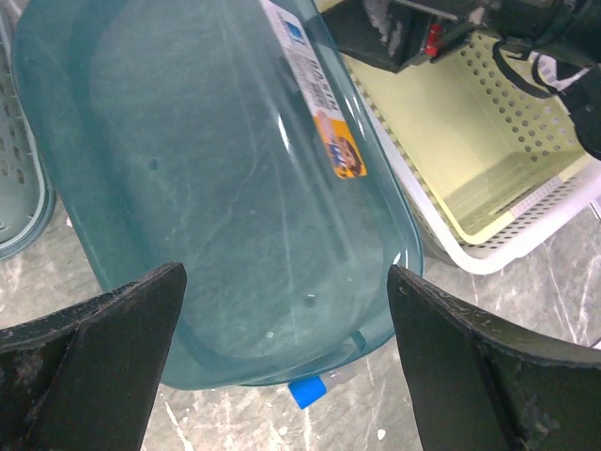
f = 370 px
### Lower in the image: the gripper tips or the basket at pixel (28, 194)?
the gripper tips

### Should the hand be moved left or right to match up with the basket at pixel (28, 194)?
left

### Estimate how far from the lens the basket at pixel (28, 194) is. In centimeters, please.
33.5

